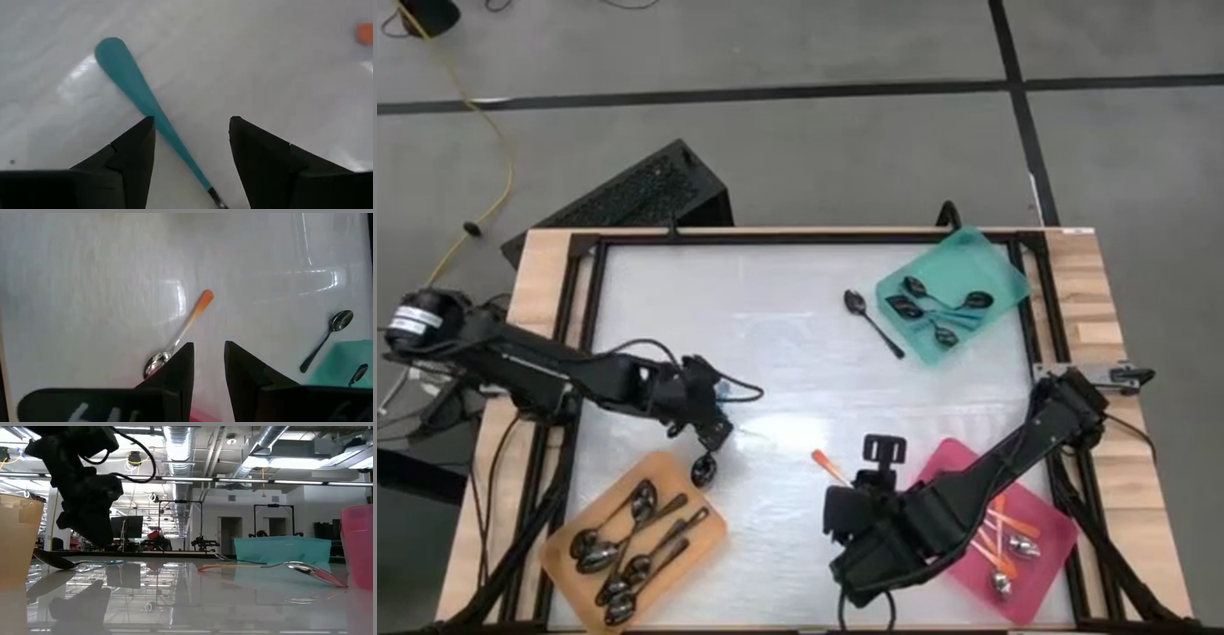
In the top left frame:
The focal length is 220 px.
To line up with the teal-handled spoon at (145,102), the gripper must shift left.
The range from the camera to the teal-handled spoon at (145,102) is 13.8 cm.
